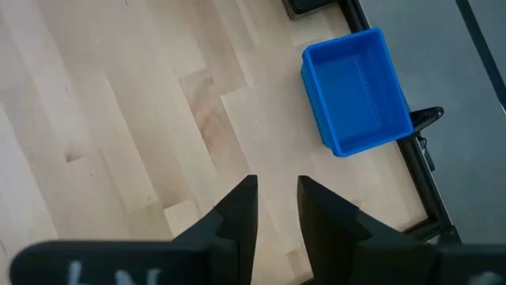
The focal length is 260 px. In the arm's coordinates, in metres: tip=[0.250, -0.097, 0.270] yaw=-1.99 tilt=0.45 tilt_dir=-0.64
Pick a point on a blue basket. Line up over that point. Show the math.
Blue basket: at (356, 96)
Going straight down, the gripper lands at: (239, 169)
Error right in the picture ≈ 0.180 m
Error up in the picture ≈ 0.114 m
Picture right, in the arm's axes = (cos(yaw), sin(yaw)) = (cos(-1.99), sin(-1.99)) = (-0.407, -0.913)
Picture up, in the arm's axes = (-sin(yaw), cos(yaw)) = (0.913, -0.407)
Move = error right × picture right + error up × picture up = 0.180 × (-0.407, -0.913) + 0.114 × (0.913, -0.407) = (0.031, -0.211) m
New position = tip + move = (0.250, -0.097) + (0.031, -0.211) = (0.281, -0.308) m
Distance to move = √(0.031² + (-0.211)²) = 0.213 m
Lined up to begin with (within 0.02 m)? 0.213 ≥ 0.02, so no
